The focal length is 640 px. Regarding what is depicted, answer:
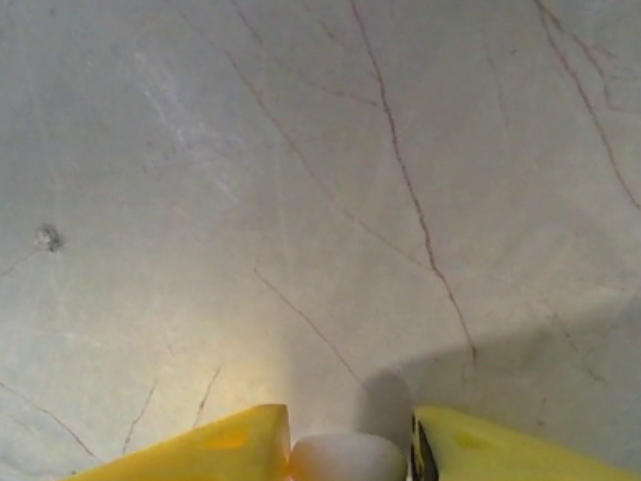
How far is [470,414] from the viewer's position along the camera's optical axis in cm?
8.6

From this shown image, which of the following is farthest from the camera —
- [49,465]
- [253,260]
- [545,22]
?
[49,465]

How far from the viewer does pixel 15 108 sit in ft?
0.27

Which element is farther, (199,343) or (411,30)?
(199,343)

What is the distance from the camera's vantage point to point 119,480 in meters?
0.07

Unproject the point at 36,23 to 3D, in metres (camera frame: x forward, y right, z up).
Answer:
(0.077, -0.035, 0.027)

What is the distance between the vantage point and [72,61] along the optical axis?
0.08 meters

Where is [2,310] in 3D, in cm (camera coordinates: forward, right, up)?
(10.0, -4.9, -1.1)

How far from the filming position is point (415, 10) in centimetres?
6.7

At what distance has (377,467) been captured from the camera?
9.1 centimetres

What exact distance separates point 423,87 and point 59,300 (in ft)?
0.20

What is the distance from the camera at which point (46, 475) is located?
0.12 meters

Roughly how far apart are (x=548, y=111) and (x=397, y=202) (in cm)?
2.1

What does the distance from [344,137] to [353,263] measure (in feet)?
0.06

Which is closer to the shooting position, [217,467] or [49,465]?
[217,467]

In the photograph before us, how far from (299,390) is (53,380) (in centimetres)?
4.1

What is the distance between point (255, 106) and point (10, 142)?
3.5 cm

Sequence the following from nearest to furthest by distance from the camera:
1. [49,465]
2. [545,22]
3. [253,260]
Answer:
[545,22]
[253,260]
[49,465]

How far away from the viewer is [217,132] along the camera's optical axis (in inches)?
3.10

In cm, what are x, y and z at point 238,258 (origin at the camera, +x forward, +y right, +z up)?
(8.6, -1.1, -0.2)

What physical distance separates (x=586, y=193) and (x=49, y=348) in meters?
0.08

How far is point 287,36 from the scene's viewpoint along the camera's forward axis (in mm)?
72
